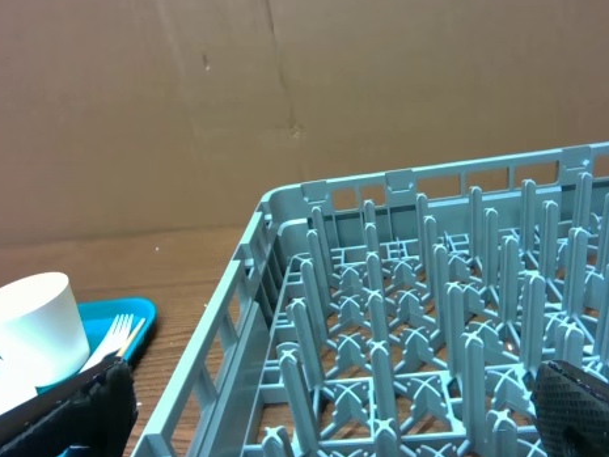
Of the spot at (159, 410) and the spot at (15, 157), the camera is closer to the spot at (159, 410).
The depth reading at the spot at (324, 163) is 605 mm.
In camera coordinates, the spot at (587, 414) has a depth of 73 mm.
